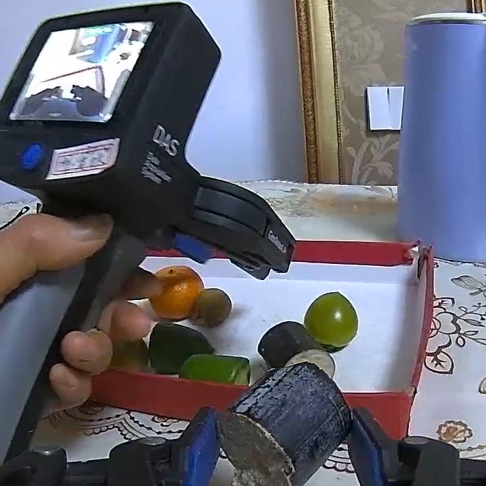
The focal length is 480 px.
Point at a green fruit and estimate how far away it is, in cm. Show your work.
Location: (329, 319)
Edge pixels: (316, 299), (348, 342)
Size in pixels = sqrt((348 - 316)^2 + (342 - 299)^2) = 54 px
Physical size: about 3.4 cm
Distance from the camera = focal length * physical size / size in pixels = 480 * 3.4 / 54 = 30.2 cm
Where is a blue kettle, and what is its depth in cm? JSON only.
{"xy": [476, 168], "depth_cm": 38.7}
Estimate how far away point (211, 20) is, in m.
0.906
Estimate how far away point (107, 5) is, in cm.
88.8
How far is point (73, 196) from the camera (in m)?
0.154
